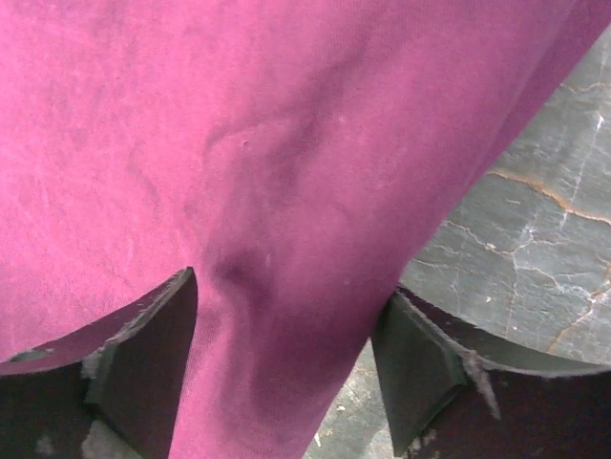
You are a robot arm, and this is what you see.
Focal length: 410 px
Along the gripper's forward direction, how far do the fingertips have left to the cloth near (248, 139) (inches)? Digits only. 2.0
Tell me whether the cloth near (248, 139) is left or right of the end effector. left
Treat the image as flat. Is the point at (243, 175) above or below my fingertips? above
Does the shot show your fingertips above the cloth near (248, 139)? no
